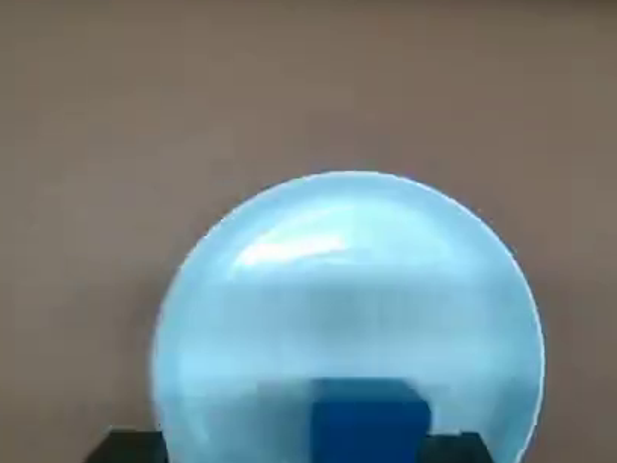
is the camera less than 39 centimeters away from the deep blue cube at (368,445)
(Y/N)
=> Y.
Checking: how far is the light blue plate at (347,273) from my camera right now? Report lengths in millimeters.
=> Approx. 292 millimeters.
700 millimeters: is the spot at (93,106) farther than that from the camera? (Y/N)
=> N.
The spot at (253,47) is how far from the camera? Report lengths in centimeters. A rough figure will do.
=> Approx. 30 centimeters.
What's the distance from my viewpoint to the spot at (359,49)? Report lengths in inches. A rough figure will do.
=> Approx. 12 inches.
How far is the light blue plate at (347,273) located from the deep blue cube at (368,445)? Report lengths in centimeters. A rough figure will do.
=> Approx. 9 centimeters.
